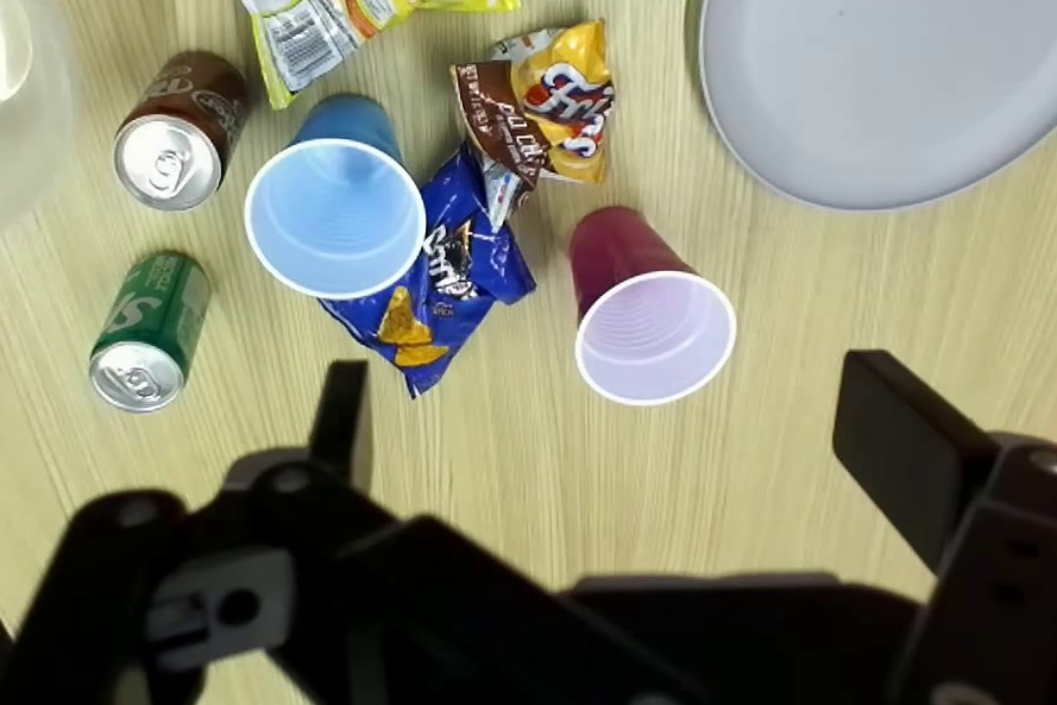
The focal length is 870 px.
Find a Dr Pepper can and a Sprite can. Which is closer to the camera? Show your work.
Dr Pepper can: pixel (184, 127), depth ≈ 43.5 cm
Sprite can: pixel (155, 306), depth ≈ 52.9 cm
Depths: 43.5 < 52.9
Closer: Dr Pepper can
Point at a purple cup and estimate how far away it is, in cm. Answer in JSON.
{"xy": [624, 265], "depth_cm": 50.6}
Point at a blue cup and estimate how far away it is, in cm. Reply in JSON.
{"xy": [335, 219], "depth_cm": 51.8}
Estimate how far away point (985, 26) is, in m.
0.529
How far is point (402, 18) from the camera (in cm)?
48.2
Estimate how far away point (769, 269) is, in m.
0.614
